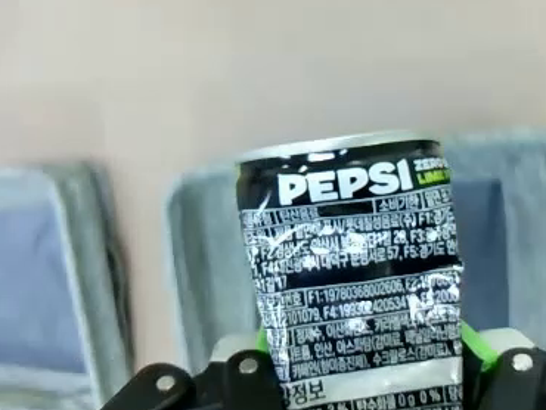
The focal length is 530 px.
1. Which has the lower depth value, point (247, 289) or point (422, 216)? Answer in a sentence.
Of point (247, 289) and point (422, 216), the camera is closer to point (422, 216).
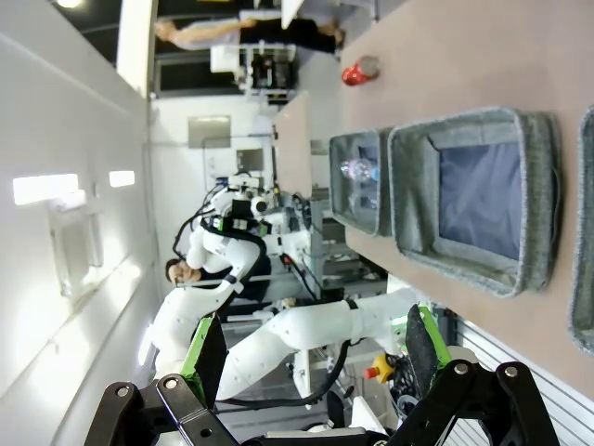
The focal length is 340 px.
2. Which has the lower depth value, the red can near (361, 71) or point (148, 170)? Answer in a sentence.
Of the red can near (361, 71) and point (148, 170), the camera is closer to the red can near (361, 71).
